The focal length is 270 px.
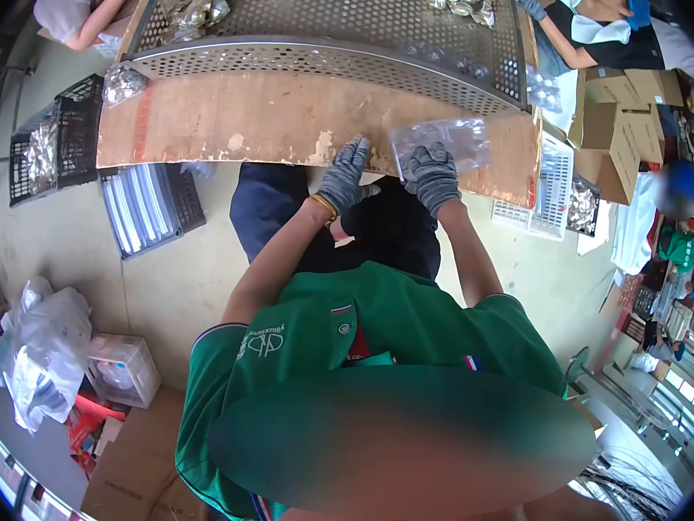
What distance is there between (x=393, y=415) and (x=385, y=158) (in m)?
0.482

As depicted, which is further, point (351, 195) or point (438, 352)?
point (351, 195)

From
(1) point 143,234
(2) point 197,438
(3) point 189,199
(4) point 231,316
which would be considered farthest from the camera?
(3) point 189,199

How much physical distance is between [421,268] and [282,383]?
0.383m

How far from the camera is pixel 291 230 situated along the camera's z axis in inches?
16.21

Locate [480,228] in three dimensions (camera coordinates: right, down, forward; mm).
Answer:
(659, -159, 1196)

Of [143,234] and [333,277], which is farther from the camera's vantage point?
[143,234]

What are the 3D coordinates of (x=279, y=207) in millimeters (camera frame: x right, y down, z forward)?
(-130, -102, 501)

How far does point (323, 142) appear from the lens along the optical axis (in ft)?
1.629

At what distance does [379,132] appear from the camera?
0.509 m

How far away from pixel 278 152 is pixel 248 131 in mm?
78

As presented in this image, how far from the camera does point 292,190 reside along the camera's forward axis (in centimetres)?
52.0

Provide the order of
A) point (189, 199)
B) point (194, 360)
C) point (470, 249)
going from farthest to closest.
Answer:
point (189, 199) > point (470, 249) > point (194, 360)

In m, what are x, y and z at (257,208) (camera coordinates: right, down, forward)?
(-0.170, -0.099, 0.486)

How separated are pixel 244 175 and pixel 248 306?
0.284 meters

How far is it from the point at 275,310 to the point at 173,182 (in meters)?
0.725

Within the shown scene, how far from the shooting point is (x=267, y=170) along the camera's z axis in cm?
49.5

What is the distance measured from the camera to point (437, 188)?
1.387ft

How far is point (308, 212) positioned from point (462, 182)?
380 millimetres

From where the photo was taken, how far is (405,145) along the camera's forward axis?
50.7cm

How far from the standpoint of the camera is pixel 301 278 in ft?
1.251

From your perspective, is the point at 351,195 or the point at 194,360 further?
the point at 351,195

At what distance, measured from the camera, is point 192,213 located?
0.876 meters
